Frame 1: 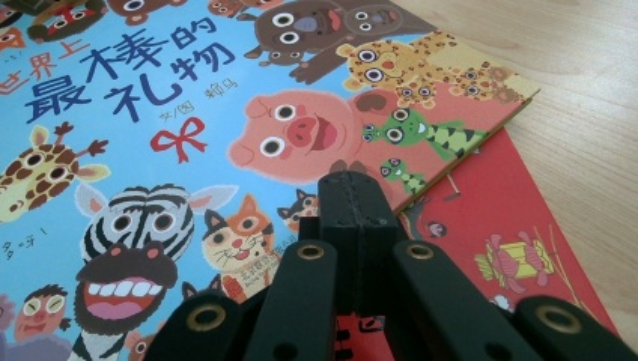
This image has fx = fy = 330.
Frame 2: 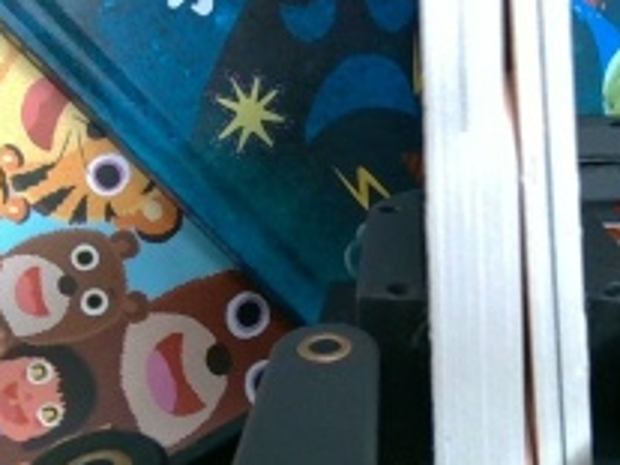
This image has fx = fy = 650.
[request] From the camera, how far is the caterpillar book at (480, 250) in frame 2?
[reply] approx. 2.7 inches
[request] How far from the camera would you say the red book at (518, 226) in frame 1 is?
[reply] approx. 4.7 inches
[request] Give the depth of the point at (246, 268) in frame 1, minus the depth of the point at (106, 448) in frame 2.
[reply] 1.2 inches
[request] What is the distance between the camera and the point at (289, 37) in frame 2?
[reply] approx. 6.3 inches
